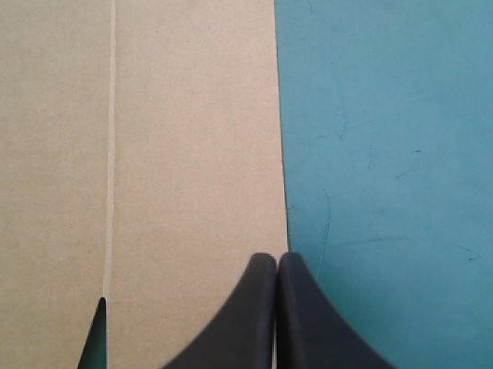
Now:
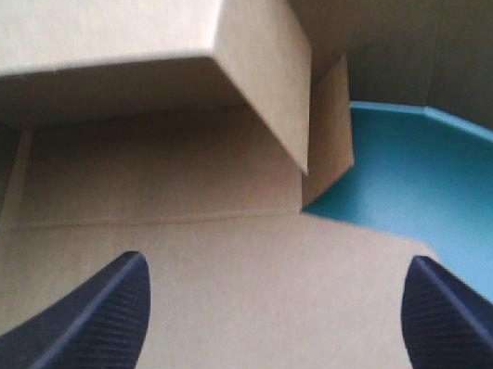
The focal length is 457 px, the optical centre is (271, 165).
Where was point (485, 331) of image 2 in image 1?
on the gripper
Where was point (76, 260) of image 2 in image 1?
out of view
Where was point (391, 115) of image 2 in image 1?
out of view
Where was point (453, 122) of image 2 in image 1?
out of view
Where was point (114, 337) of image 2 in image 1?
on the gripper
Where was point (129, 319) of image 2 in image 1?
on the gripper
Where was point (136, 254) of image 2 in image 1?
on the gripper
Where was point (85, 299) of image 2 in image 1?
on the gripper
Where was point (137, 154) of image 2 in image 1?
out of view
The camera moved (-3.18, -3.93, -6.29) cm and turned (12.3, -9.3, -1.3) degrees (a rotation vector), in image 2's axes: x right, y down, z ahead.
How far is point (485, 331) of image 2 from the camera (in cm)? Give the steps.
Match in image 1: it moves with the camera, so can't triangulate
Depth ≈ 8.3 cm
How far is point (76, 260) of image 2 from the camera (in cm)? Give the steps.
Match in image 1: out of view, so can't triangulate
Depth ≈ 37.2 cm
